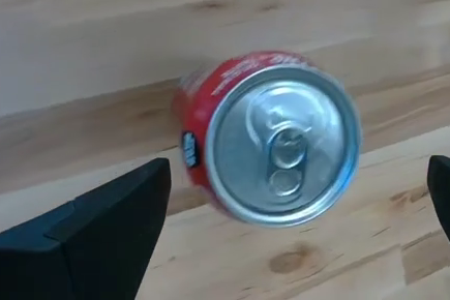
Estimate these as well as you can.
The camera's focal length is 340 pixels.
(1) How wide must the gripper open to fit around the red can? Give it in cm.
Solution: 6.3 cm
